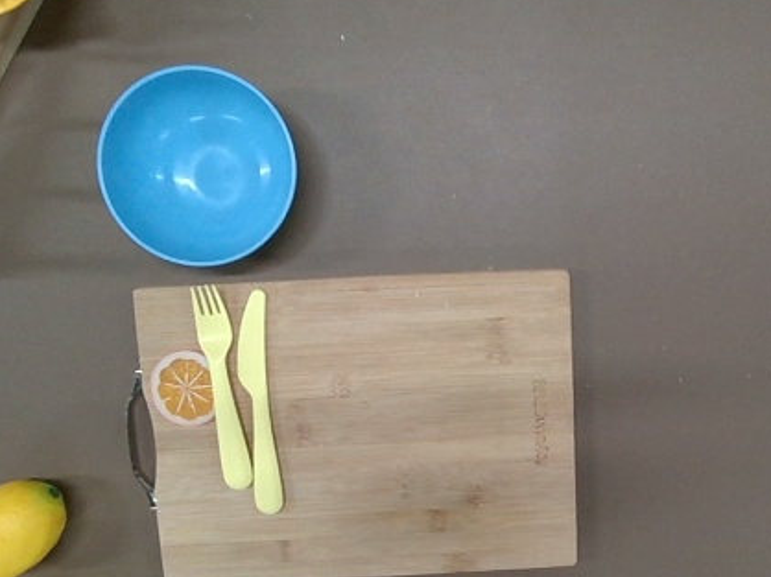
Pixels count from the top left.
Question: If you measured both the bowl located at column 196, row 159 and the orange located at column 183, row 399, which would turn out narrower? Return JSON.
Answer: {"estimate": "orange"}

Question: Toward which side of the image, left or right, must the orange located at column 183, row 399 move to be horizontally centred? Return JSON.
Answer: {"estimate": "right"}

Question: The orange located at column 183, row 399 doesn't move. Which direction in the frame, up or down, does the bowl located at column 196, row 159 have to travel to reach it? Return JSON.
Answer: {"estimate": "down"}

